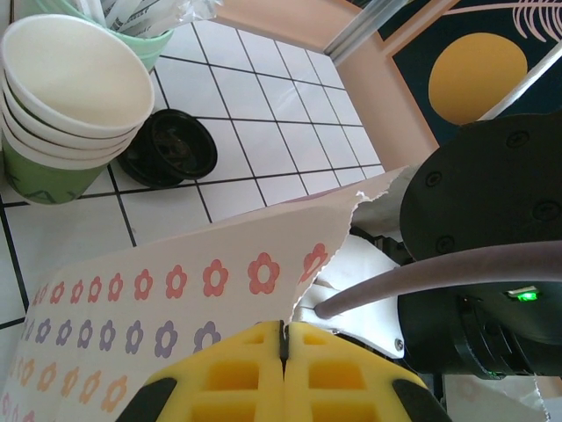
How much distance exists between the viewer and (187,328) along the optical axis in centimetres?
13.2

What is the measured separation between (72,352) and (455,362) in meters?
0.202

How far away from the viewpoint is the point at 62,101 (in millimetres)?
272

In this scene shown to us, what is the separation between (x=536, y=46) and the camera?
0.629 meters

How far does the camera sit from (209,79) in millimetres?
533

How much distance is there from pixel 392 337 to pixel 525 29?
2.396 feet

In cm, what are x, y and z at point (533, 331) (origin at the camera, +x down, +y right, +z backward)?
(3.9, 8.4, -11.4)

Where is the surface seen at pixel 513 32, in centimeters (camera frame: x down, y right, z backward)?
(-34.1, 44.2, -64.9)

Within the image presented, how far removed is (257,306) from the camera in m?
0.113

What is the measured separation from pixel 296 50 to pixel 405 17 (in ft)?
0.861

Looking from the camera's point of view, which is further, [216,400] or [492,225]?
[492,225]

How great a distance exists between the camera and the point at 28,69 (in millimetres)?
227

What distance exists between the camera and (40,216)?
313mm

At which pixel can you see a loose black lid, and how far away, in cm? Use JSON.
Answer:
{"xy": [172, 148], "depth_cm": 40.8}

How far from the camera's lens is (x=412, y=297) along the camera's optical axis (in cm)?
18.2

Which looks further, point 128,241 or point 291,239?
point 128,241

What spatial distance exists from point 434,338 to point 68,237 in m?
0.314

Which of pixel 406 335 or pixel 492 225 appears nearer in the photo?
pixel 492 225
